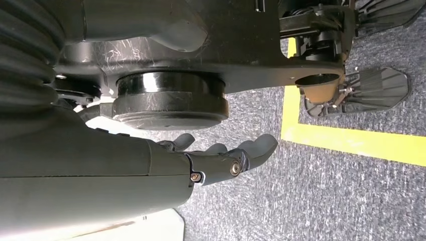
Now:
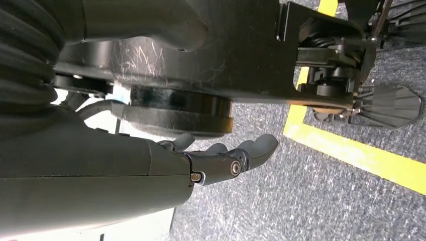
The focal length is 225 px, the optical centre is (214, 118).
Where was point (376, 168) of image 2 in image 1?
[381, 153]
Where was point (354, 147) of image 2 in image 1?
[354, 136]
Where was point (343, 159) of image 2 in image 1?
[346, 150]
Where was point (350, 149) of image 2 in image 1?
[351, 138]
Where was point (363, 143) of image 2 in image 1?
[362, 129]
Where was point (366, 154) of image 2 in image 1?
[368, 140]
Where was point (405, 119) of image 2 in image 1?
[396, 97]
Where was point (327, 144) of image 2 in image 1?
[327, 139]
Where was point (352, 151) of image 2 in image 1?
[354, 140]
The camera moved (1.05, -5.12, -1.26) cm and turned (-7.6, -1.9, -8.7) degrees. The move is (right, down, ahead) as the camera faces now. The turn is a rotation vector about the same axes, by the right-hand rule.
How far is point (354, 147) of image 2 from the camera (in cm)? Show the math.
In image 1: (354, 136)
Lens distortion: small
With the camera's turn undone = (354, 136) rotated by (7.6, 1.9, 8.7) degrees = (361, 128)
Shift in y = 128 - 147 = -19 px
Pixels from centre = 128 - 118 = 10 px
Depth = (focal length × move down - pixels from centre × move ahead) / shift = (225 × (-5.12) - 10 × (-1.26)) / (-19) = (-1152 - (-12.6)) / (-19) = -1139.4 / (-19) = 60.0 cm
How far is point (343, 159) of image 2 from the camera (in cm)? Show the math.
In image 1: (346, 150)
Lens distortion: small
With the camera's turn undone = (346, 150) rotated by (7.6, 1.9, 8.7) degrees = (350, 141)
Shift in y = 141 - 159 = -18 px
Pixels from centre = 141 - 118 = 23 px
Depth = (focal length × move down - pixels from centre × move ahead) / shift = (225 × (-5.12) - 23 × (-1.26)) / (-18) = (-1152 - (-28.98)) / (-18) = -1123.02 / (-18) = 62.4 cm
